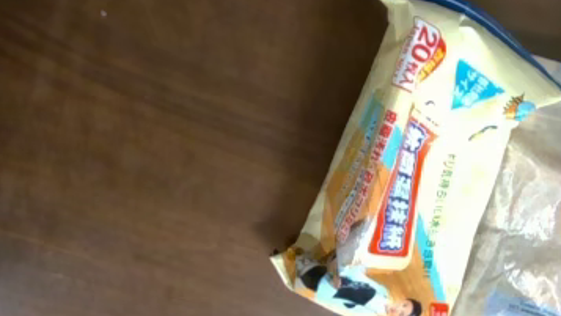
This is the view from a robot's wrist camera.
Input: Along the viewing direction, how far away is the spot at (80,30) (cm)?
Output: 31.1 centimetres.
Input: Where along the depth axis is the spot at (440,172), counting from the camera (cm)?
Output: 32.5 centimetres.
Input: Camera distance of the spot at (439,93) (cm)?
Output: 29.2 centimetres.
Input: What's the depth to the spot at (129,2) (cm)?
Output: 31.3 centimetres.
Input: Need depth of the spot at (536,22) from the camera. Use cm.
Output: 34.9 centimetres.
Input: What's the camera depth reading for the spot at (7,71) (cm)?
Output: 30.8 centimetres.
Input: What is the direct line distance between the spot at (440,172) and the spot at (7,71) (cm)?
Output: 27.2 centimetres.
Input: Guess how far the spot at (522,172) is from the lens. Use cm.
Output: 33.5 centimetres.
